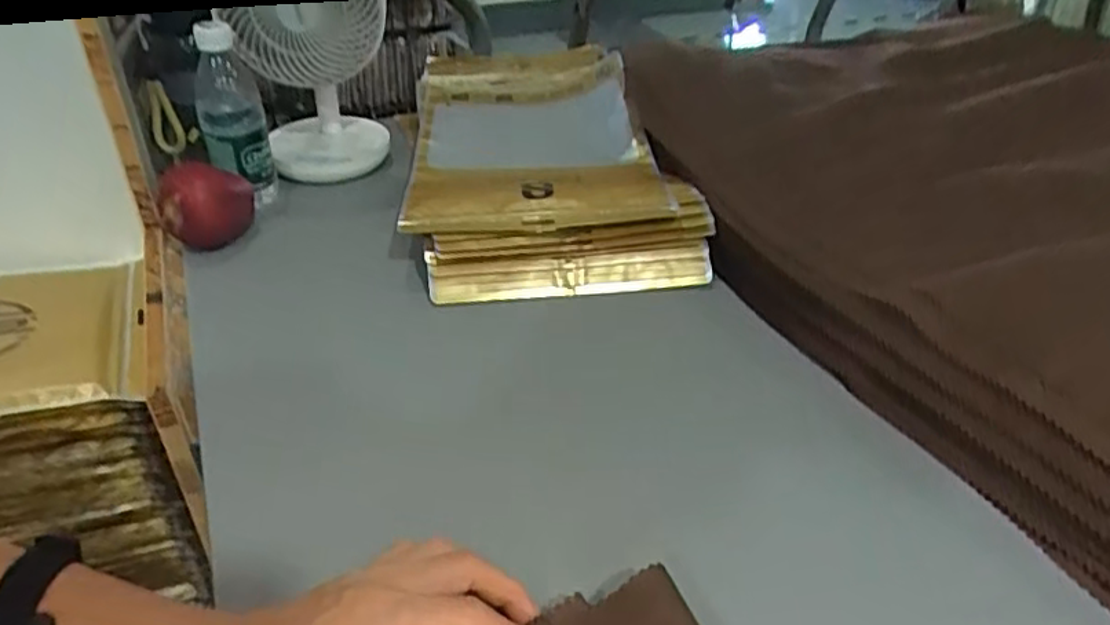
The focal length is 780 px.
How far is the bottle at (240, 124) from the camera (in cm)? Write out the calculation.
Edges: (218, 19), (258, 207)
Actual size: about 18.5 cm
Apparent size = sqrt((258 - 218)^2 + (207 - 19)^2) = 192 px
Distance from the camera = focal length * actual size / apparent size = 780 * 18.5 / 192 = 75.2 cm
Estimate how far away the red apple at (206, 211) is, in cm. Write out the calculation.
Edges: (157, 204), (255, 204)
Actual size: about 9.0 cm
Apparent size = 255 - 157 = 98 px
Distance from the camera = focal length * actual size / apparent size = 780 * 9.0 / 98 = 71.6 cm
